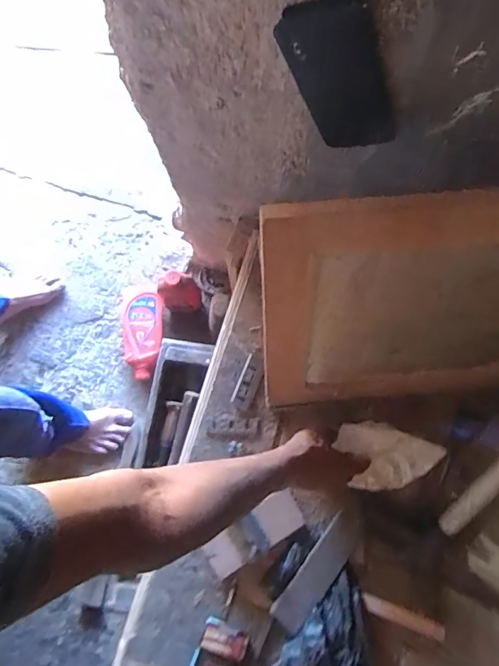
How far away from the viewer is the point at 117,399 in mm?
1209

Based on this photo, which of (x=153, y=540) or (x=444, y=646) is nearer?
(x=153, y=540)

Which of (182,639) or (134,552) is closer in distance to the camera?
(134,552)

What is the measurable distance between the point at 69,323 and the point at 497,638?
112.2 centimetres

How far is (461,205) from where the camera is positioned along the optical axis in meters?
0.418

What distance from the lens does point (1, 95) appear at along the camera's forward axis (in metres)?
1.391

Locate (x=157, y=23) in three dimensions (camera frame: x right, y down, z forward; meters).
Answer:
(-0.097, -0.327, 0.440)

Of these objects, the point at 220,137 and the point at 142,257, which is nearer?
the point at 220,137

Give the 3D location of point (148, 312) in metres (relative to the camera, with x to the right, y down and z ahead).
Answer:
(-0.268, -0.059, 1.196)

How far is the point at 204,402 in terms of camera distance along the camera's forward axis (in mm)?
745

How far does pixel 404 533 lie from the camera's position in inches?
27.82

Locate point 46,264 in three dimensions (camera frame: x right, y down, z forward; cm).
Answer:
(-58.0, -20.1, 127.9)

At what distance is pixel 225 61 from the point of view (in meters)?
0.463

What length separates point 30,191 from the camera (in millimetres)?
1317

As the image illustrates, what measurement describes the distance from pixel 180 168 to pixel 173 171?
0.022m

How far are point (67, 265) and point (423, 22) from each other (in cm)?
114.9

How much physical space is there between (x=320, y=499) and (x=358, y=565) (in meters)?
0.104

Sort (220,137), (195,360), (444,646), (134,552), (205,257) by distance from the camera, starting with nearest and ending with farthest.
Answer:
(134,552) < (220,137) < (444,646) < (195,360) < (205,257)

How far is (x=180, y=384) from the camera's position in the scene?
41.20 inches

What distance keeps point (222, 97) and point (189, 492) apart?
0.446 metres

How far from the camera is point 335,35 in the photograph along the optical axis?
0.375 meters

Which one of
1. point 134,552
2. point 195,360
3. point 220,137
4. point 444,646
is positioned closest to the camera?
point 134,552

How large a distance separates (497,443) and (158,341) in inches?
31.50
